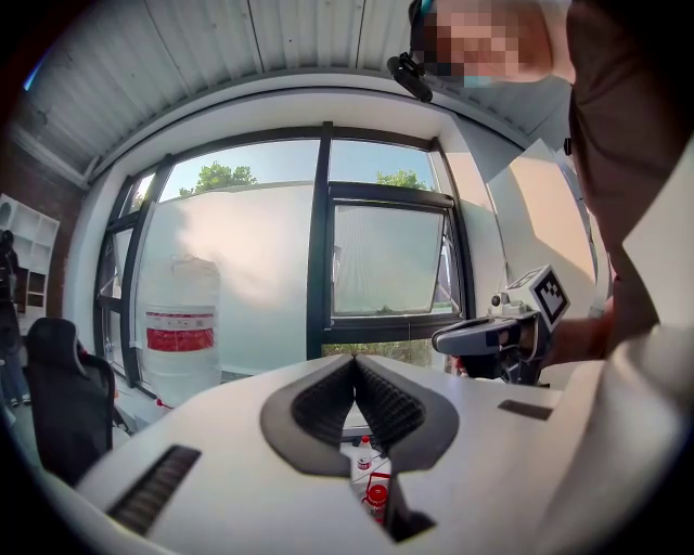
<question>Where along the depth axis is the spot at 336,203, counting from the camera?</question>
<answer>1.013 metres</answer>
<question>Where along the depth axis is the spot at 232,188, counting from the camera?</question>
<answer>0.991 metres</answer>
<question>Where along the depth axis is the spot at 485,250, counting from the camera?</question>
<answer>0.805 metres</answer>
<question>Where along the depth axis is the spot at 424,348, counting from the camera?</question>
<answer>1.062 metres</answer>
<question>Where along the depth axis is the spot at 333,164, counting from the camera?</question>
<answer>1.107 metres</answer>
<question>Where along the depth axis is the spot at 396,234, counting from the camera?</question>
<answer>1.101 metres</answer>
